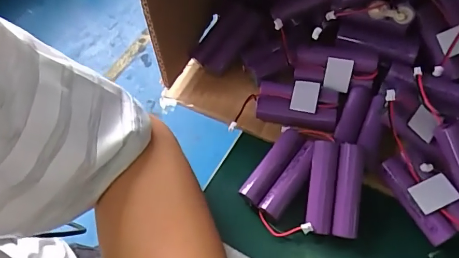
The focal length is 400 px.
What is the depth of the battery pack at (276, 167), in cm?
31.2
